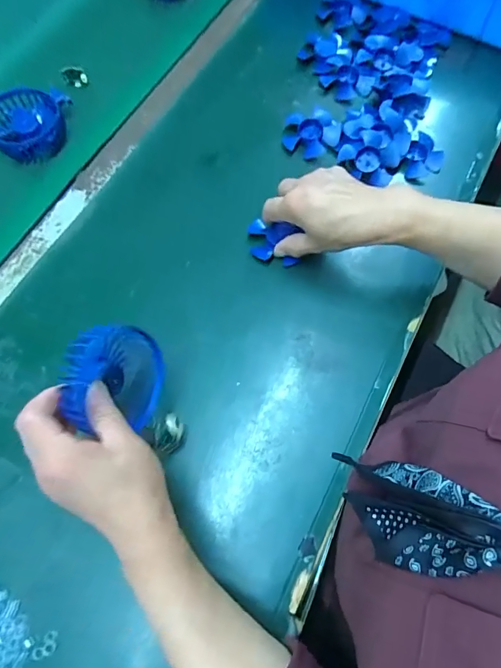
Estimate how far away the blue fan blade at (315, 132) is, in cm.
51.0
